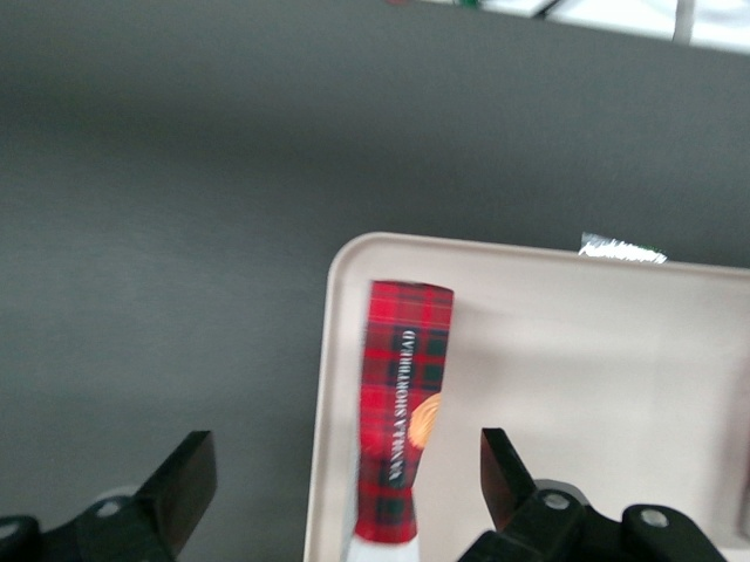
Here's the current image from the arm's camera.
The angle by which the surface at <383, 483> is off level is 14 deg.
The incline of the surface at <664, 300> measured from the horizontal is 1 deg.
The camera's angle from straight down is 5 deg.
